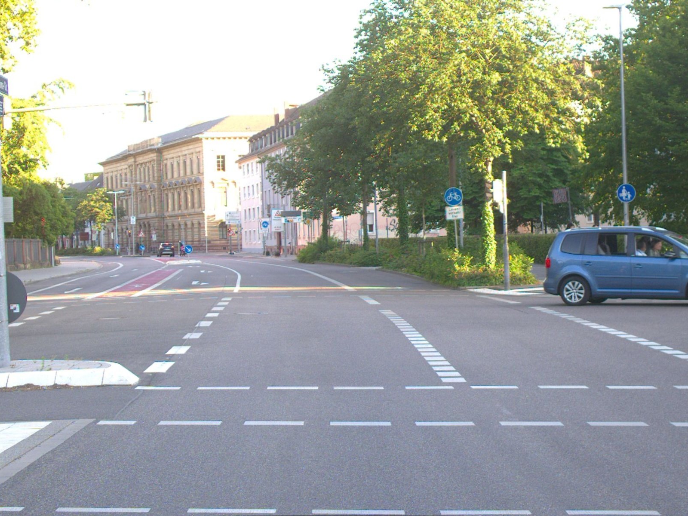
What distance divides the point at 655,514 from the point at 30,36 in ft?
120

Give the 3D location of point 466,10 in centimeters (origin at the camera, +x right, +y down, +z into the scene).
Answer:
(344, -690, 4127)

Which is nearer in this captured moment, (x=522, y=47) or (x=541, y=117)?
(x=541, y=117)

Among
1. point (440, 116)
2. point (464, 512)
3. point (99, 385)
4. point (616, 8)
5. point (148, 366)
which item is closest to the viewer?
point (464, 512)

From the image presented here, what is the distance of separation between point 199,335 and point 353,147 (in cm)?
4352

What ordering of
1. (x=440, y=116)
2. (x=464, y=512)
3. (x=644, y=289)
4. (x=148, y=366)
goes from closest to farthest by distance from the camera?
1. (x=464, y=512)
2. (x=148, y=366)
3. (x=644, y=289)
4. (x=440, y=116)

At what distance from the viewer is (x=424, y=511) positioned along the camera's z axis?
27.4ft

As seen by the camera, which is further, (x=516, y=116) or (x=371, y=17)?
(x=371, y=17)

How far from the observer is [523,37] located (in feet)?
135

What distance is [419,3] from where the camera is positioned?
50.1m

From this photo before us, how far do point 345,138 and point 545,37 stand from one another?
23226 millimetres

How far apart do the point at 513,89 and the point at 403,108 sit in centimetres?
356

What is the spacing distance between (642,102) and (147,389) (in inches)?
1386

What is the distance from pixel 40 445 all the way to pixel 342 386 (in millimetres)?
5158

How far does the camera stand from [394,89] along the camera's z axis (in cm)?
4387

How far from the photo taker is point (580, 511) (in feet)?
27.4

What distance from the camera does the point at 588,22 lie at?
4132 centimetres

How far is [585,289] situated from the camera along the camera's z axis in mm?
30547

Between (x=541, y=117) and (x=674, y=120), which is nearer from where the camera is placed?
(x=541, y=117)

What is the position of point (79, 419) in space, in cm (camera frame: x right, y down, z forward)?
(-224, 136, 1250)

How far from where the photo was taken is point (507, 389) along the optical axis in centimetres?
1511

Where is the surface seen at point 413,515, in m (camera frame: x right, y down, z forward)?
(0.39, 1.44, 8.28)

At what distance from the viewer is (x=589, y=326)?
81.4ft
